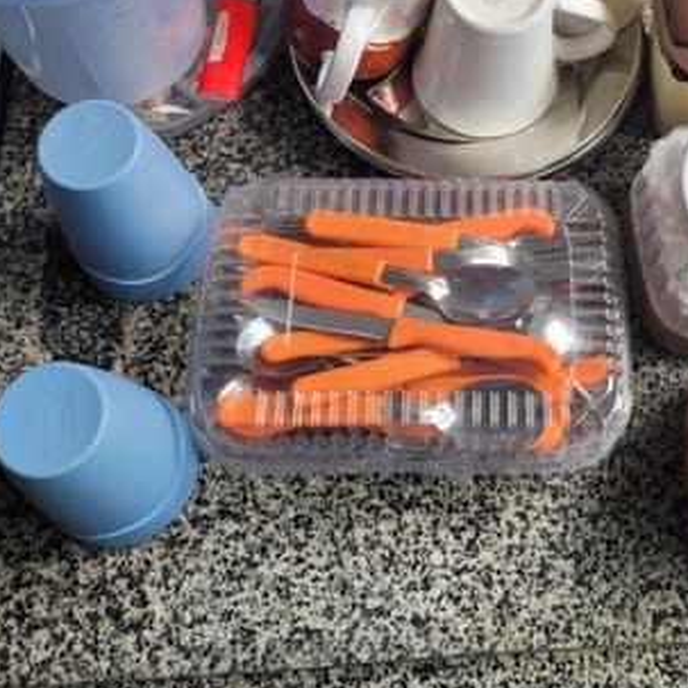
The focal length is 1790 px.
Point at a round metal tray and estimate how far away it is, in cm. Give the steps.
Pixel: (514, 155)
Edges: (337, 137), (627, 105)
Span in the image = sqrt((627 - 337)^2 + (137 - 105)^2) = 292 px
Real span ≈ 16.7 cm
Distance = focal length * real span / span in the image = 1790 * 16.7 / 292 = 102.4 cm
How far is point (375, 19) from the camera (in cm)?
97.7
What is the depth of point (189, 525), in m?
0.944
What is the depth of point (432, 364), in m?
0.923
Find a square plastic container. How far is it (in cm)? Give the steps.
Pixel: (425, 355)
Edges: (194, 332), (625, 328)
Span in the image = sqrt((625 - 194)^2 + (332 - 328)^2) = 431 px
Real span ≈ 22.7 cm
Distance = focal length * real span / span in the image = 1790 * 22.7 / 431 = 94.3 cm
